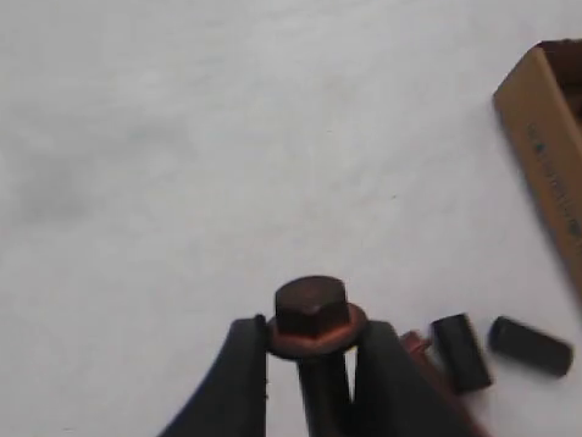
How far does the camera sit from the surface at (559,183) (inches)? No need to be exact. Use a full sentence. Looking through the camera, the surface at (559,183) is about 11 in away.
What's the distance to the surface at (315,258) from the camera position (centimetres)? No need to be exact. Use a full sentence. From the viewpoint of this photo, the surface at (315,258) is 30 cm away.
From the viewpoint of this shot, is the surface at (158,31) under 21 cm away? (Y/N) N
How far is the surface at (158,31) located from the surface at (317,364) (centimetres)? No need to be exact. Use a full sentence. Measured point to point, the surface at (158,31) and the surface at (317,364) are 27 cm apart.
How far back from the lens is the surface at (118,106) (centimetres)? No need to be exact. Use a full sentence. Looking through the camera, the surface at (118,106) is about 32 cm away.
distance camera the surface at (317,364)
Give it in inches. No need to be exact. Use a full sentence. Along the camera's viewing axis, the surface at (317,364) is 4 in out.
